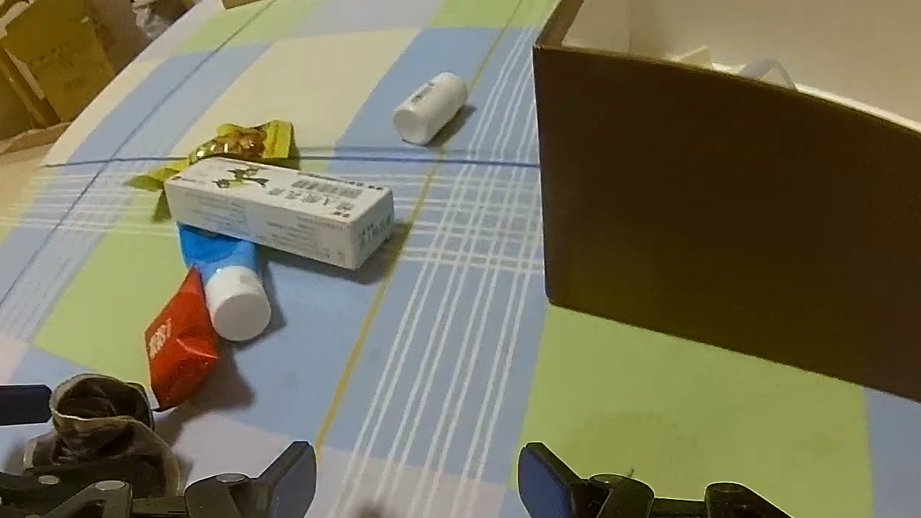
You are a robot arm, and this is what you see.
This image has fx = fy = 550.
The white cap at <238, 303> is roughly 3 cm across.
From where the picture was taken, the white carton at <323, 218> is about 24 cm away.
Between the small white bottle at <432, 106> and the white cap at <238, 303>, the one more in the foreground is the white cap.
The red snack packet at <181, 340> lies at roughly 22 cm from the camera.
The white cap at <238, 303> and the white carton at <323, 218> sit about 5 cm from each other.
